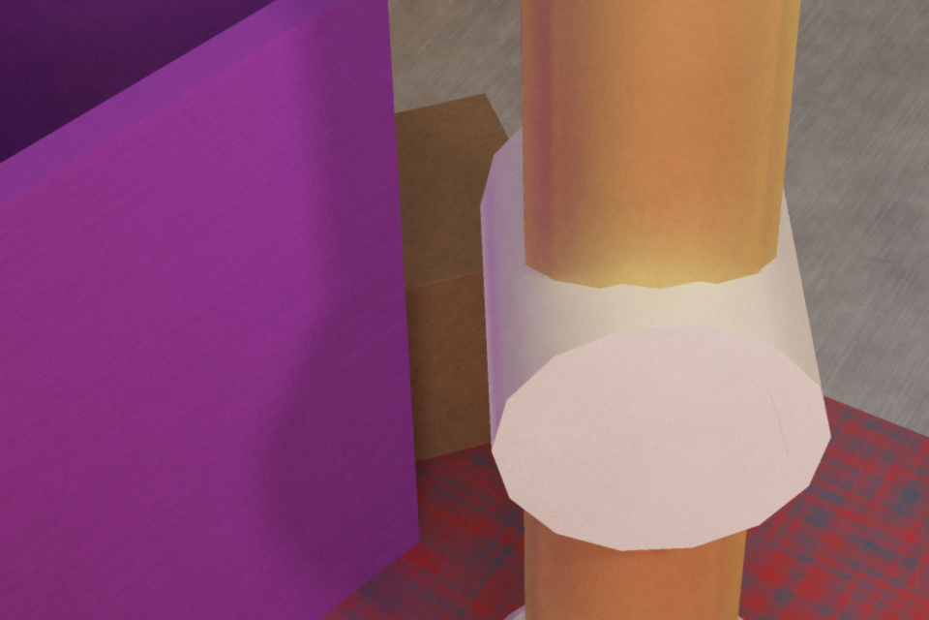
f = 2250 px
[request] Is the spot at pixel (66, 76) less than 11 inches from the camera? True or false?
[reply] false
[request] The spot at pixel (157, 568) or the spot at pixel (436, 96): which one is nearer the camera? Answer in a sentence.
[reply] The spot at pixel (157, 568) sits closer.
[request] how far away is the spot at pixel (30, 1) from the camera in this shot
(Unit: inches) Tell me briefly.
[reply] 26.9 inches, roughly.
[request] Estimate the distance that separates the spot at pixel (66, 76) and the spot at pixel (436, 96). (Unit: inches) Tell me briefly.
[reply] Roughly 53.1 inches in a straight line.
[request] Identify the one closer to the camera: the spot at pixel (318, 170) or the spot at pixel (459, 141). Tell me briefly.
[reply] The spot at pixel (318, 170), I think.
